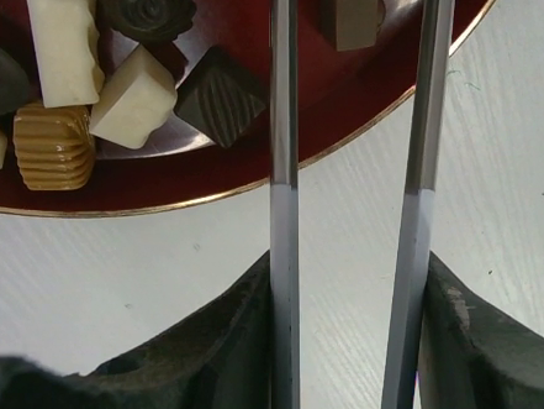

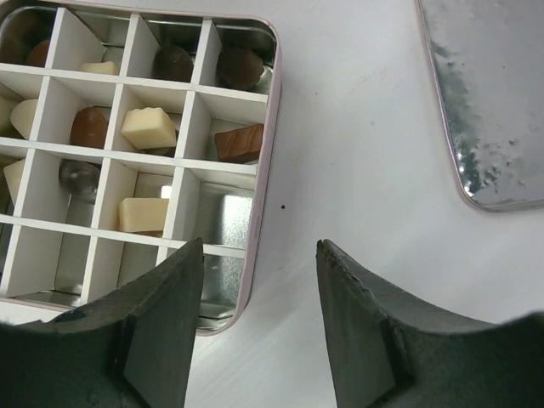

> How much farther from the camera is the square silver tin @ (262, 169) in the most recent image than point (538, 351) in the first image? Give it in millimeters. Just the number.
135
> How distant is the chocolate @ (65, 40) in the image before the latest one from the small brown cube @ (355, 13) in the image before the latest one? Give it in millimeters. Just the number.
87
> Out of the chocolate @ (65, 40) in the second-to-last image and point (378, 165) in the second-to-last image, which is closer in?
chocolate @ (65, 40) in the second-to-last image
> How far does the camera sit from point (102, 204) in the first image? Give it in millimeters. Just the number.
194
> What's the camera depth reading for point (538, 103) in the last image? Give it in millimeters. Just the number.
253
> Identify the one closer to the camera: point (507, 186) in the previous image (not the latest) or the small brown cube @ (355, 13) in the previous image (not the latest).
small brown cube @ (355, 13) in the previous image (not the latest)
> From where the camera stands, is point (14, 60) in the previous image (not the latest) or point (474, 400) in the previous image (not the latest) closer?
point (474, 400) in the previous image (not the latest)
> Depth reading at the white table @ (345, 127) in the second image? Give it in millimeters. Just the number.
258
